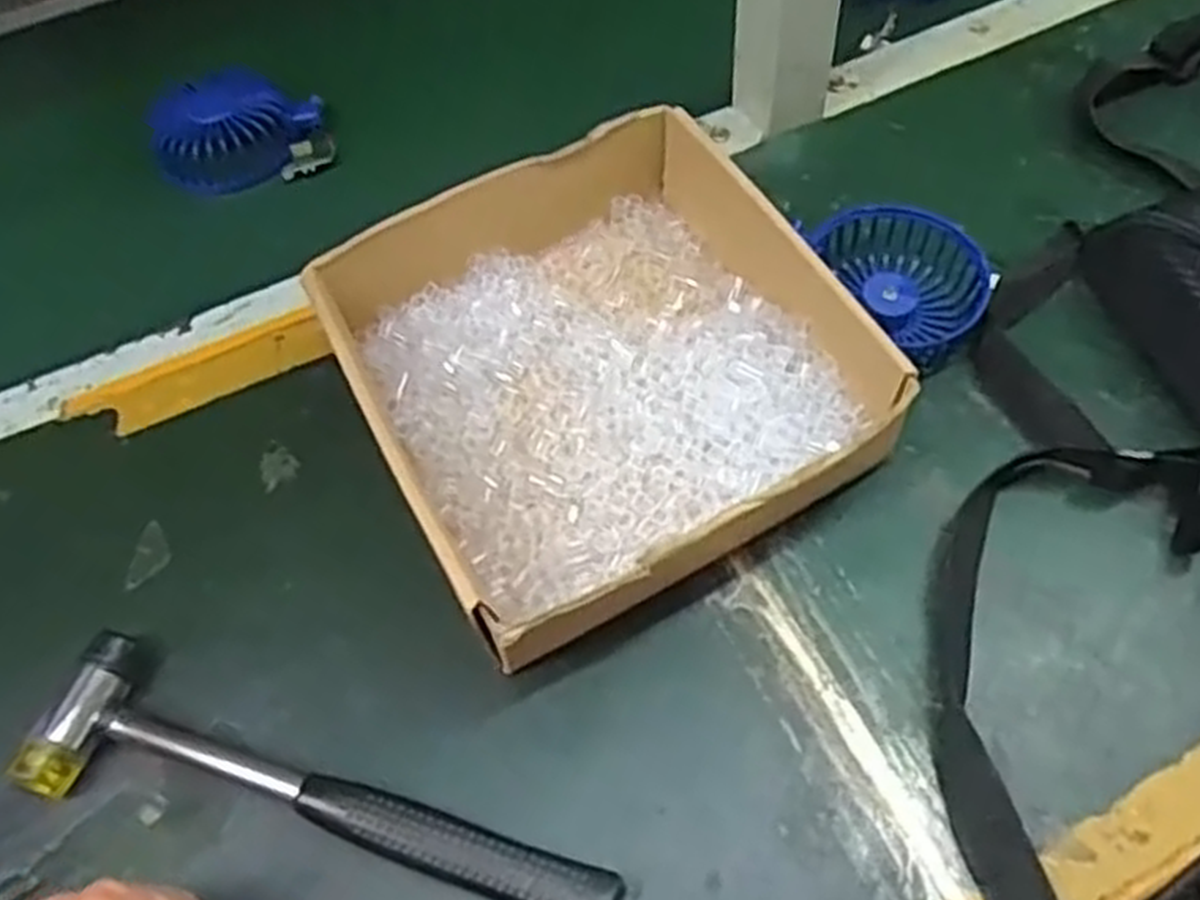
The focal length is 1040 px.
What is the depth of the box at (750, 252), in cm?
48.1
